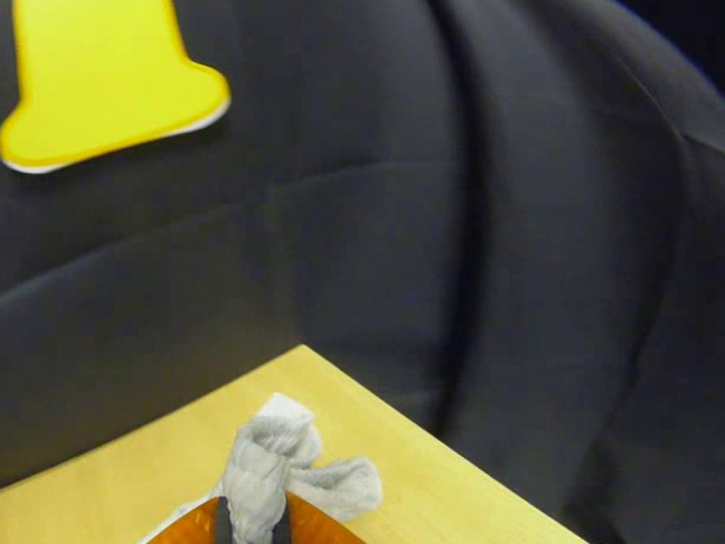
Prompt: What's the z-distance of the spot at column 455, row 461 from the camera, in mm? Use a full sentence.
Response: Along the camera's viewing axis, the spot at column 455, row 461 is 309 mm out.

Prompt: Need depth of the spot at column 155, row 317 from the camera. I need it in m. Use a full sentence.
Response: Along the camera's viewing axis, the spot at column 155, row 317 is 0.340 m out.

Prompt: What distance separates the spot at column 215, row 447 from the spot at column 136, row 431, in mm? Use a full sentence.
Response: The spot at column 215, row 447 and the spot at column 136, row 431 are 124 mm apart.

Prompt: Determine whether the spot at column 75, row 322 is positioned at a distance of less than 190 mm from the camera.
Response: No

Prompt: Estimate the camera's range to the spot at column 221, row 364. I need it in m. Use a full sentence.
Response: In this image, the depth of the spot at column 221, row 364 is roughly 0.434 m.

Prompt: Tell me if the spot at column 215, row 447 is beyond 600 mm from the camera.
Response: No

